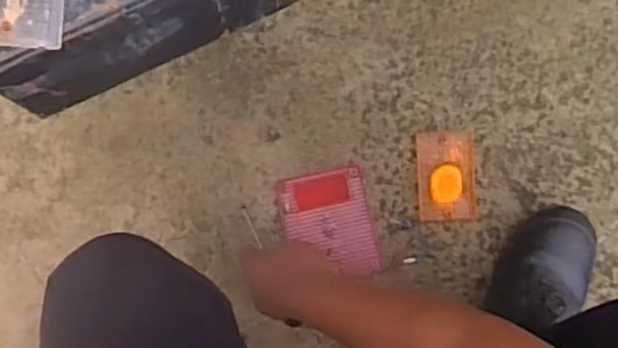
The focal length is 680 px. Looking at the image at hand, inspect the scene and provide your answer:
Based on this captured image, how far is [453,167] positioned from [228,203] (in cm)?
30.7

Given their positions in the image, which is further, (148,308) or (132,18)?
(148,308)

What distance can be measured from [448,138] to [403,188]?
3.59 inches

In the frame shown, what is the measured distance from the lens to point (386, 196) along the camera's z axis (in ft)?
3.01

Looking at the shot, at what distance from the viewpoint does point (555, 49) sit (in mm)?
937

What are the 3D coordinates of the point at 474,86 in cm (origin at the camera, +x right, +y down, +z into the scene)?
(22.7, -12.0, 93.3)

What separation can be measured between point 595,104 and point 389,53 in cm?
28.7

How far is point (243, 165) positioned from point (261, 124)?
0.06 m

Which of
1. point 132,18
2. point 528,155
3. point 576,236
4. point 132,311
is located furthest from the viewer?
point 528,155

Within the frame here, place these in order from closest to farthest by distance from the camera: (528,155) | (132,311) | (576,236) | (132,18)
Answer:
(132,18) → (132,311) → (576,236) → (528,155)

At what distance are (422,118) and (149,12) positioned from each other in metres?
0.54

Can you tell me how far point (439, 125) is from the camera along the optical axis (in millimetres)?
925

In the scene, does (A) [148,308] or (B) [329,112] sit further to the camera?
(B) [329,112]

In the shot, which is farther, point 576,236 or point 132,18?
point 576,236

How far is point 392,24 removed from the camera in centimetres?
94.7

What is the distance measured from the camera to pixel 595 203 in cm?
90.8

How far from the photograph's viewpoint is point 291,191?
0.92 m

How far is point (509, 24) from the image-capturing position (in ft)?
3.09

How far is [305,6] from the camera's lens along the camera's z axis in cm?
95.8

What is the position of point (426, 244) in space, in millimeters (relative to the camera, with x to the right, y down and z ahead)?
(156, 94, 904)

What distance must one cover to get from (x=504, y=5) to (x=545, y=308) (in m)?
0.42

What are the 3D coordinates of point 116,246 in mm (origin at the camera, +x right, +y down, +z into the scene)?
(-170, 63, 601)

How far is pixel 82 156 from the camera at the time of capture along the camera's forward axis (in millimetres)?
942
